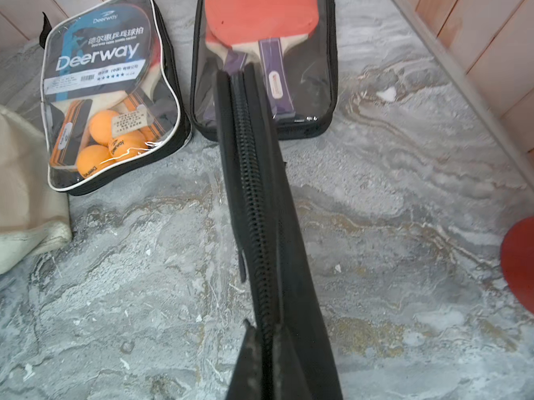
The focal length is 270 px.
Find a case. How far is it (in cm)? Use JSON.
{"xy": [116, 121], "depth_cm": 30.7}
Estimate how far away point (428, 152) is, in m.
0.29
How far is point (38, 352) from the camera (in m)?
0.27
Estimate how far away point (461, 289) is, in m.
0.24
